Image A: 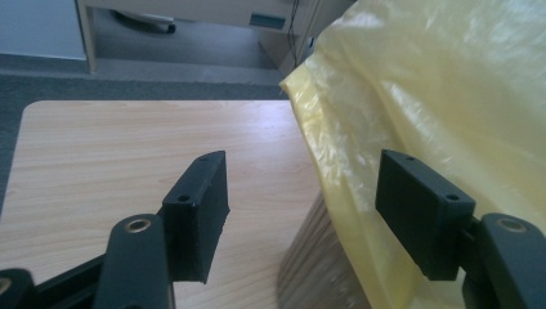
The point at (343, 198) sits 5.3 inches from the camera.
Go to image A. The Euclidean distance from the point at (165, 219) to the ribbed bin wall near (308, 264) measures 9.0 inches.
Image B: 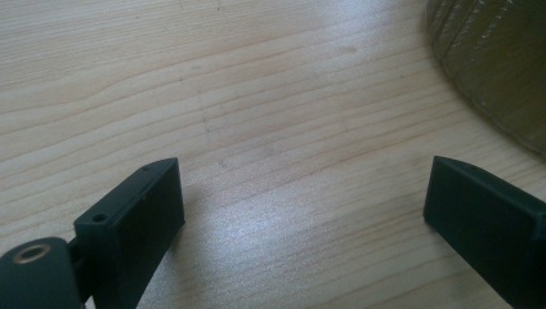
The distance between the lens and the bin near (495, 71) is 4.5 inches.
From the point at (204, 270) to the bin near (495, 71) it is 5.5 inches.
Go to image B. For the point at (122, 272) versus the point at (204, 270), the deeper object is the point at (204, 270).
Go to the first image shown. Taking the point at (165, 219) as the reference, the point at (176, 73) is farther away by 60.3 inches.
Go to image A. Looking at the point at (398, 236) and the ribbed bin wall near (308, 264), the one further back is the ribbed bin wall near (308, 264).
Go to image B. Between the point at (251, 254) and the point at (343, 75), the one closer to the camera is the point at (251, 254).
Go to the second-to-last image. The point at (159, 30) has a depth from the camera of 74.1 inches.
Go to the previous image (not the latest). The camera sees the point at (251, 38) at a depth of 86.9 inches.
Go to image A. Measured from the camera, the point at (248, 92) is 66.2 inches away.
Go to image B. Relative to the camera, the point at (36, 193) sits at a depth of 4.4 inches.
